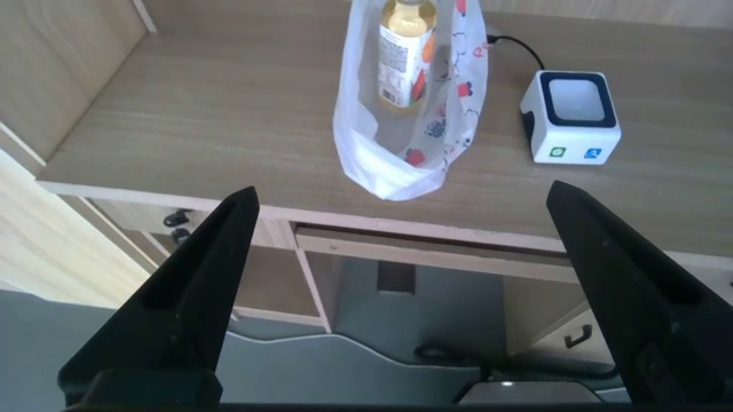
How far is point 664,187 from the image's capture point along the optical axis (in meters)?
0.490

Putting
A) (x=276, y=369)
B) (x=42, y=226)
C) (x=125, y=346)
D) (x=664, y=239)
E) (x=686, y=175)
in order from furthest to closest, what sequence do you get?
(x=276, y=369), (x=42, y=226), (x=686, y=175), (x=664, y=239), (x=125, y=346)

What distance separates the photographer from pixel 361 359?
1054mm

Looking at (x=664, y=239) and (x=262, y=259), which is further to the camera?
(x=262, y=259)

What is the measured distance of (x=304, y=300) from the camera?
101.2 cm

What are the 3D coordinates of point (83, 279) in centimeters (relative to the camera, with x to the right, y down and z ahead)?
(-67.1, 15.3, 88.3)

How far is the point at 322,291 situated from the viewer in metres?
0.846

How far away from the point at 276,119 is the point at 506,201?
1.103ft

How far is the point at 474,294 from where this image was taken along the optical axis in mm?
1156

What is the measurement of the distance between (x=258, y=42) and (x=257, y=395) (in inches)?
34.12

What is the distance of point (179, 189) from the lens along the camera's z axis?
474 mm

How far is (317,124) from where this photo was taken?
54.0 cm

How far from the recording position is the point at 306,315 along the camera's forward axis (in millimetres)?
995

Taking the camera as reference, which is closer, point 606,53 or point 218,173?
point 218,173

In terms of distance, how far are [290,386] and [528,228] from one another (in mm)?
825

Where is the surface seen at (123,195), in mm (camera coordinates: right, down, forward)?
(-314, -25, 481)

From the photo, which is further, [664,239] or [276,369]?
[276,369]

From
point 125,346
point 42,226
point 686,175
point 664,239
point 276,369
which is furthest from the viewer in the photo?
point 276,369

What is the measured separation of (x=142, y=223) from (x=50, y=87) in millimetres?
214

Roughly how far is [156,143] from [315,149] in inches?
8.64

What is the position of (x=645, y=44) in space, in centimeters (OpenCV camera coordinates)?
(48.7, -30.1, 66.1)

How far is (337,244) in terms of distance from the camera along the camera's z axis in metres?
0.566

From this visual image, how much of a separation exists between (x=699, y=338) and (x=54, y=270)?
1.117 metres
